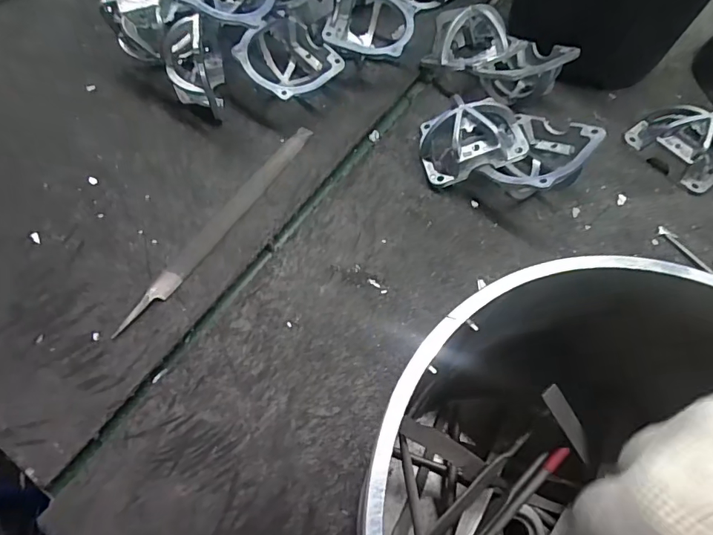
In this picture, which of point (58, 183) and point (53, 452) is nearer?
point (53, 452)

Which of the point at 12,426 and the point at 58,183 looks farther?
the point at 58,183

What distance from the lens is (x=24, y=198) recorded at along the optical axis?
15.05 inches

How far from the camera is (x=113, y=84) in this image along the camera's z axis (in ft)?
1.48

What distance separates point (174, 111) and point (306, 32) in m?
0.15

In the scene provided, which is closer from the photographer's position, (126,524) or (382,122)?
(126,524)

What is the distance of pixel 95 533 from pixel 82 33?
481 millimetres

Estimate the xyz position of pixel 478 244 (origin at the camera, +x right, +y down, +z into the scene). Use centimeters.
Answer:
(9.9, -1.9, 37.8)

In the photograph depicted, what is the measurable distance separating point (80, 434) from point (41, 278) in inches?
5.17

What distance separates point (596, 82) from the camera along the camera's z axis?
1.536 ft

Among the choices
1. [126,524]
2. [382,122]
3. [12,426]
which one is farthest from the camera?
[382,122]

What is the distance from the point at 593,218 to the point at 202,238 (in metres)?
0.33

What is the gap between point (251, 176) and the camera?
1.317 ft

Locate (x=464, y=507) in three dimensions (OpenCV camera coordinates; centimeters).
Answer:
(5.7, 12.6, 24.1)

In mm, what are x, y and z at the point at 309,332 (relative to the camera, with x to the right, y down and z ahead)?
(-34, 47, 332)

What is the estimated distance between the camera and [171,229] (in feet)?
1.23

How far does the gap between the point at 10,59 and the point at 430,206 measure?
45.9cm

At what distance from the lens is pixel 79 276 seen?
351 mm

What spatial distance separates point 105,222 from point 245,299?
0.474 feet

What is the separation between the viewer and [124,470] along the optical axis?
281mm

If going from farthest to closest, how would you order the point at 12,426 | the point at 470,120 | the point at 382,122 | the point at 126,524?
1. the point at 382,122
2. the point at 470,120
3. the point at 12,426
4. the point at 126,524

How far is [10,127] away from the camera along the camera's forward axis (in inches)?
16.62

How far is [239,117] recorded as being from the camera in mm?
433
